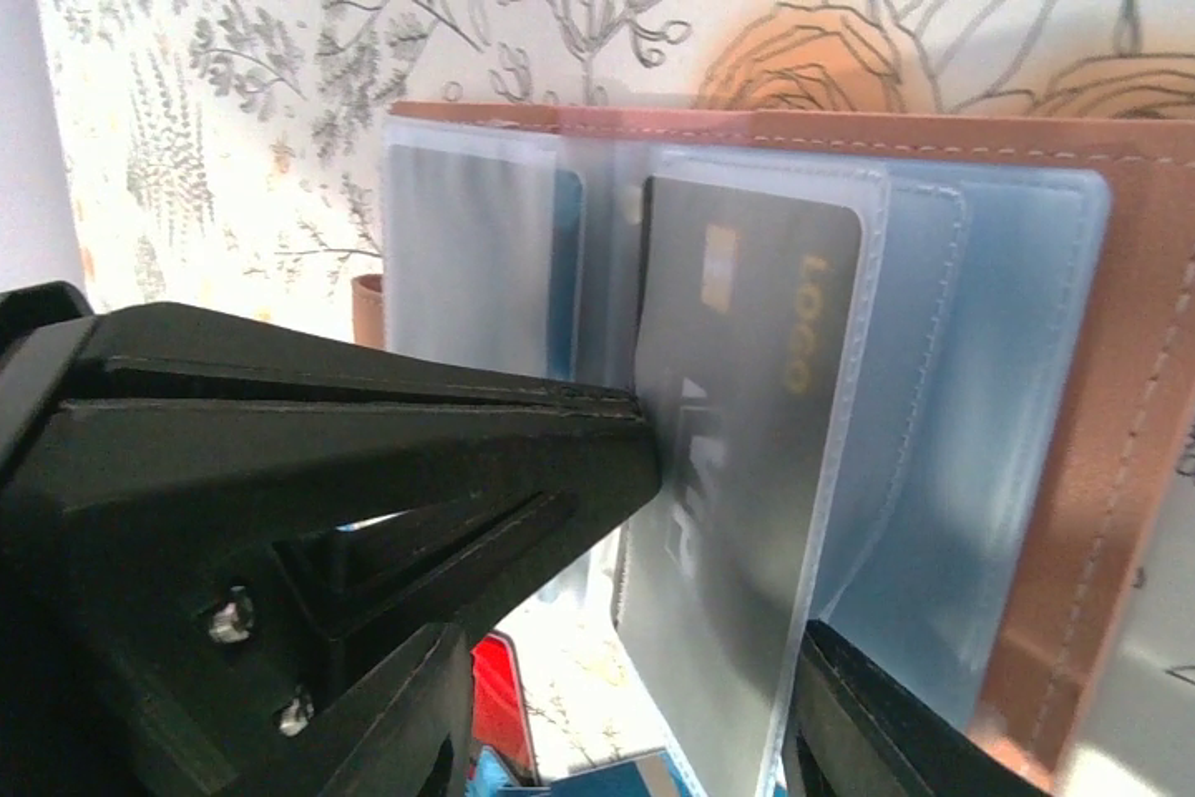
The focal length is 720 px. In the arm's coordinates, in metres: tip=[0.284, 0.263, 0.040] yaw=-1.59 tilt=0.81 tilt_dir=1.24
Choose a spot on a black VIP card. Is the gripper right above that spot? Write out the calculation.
Black VIP card: at (749, 253)
Where the gripper would land: (708, 616)
Offset right in the picture: about 0.006 m
Offset up in the picture: about 0.053 m
Picture right, in the arm's axes = (cos(yaw), sin(yaw)) = (cos(-1.59), sin(-1.59)) = (-0.019, -1.000)
Picture up, in the arm's axes = (-sin(yaw), cos(yaw)) = (1.000, -0.019)
Move = offset right * picture right + offset up * picture up = 0.006 * (-0.019, -1.000) + 0.053 * (1.000, -0.019) = (0.053, -0.007) m
Target = tip + move = (0.284, 0.263) + (0.053, -0.007) = (0.337, 0.256) m
Distance to move = sqrt(0.053^2 + (-0.007)^2) = 0.053 m
Lined up (within 0.02 m)? 0.053 >= 0.02, so no
